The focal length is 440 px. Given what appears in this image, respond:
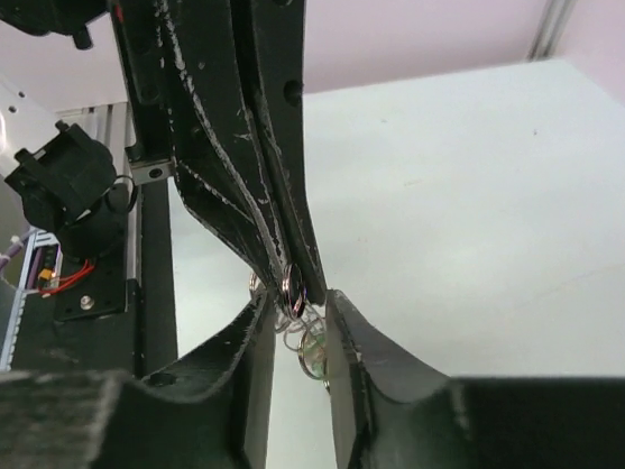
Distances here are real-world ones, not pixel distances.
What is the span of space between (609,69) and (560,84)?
7.0 cm

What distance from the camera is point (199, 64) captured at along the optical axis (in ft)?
0.50

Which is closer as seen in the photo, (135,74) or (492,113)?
(135,74)

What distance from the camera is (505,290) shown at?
47.7 cm

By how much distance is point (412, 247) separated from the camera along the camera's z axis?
51.6 cm

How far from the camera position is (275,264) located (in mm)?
171

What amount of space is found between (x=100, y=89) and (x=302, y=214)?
0.65m

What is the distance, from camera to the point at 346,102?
2.318 feet

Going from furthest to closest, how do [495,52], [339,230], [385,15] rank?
[495,52], [385,15], [339,230]

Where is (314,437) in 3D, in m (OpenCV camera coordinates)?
(0.002, 0.175, 0.373)

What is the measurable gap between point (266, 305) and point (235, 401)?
56mm

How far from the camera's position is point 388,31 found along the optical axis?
0.73 m

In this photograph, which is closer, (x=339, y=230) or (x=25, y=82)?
(x=339, y=230)

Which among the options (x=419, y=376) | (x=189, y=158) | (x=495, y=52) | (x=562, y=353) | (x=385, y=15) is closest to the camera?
(x=419, y=376)

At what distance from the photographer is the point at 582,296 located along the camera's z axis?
1.542 ft

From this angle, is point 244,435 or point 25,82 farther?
point 25,82

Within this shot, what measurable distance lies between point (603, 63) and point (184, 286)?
0.73m

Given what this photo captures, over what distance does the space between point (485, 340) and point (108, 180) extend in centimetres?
41.1

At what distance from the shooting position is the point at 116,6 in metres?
0.15

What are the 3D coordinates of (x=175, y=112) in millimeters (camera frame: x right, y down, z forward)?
(-55, -49, 176)

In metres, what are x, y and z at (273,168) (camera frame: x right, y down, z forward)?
(-0.015, -0.025, 0.170)

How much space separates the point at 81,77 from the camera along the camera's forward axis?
2.192ft

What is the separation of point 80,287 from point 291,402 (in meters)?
0.26
